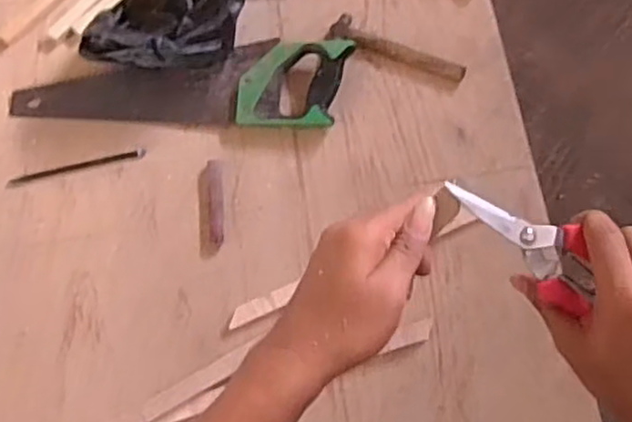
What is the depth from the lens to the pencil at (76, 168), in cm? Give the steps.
Opposite edges: (6, 183), (145, 152)
Physical size parallel to the image plane ≈ 18.2 cm
Size in the image = √((145 − 6)² + (183 − 152)²) = 142 px
Focal length ≈ 690 px
Distance from the camera = focal length × physical size ÷ size in the image = 690 × 18.2 ÷ 142 = 88.4 cm
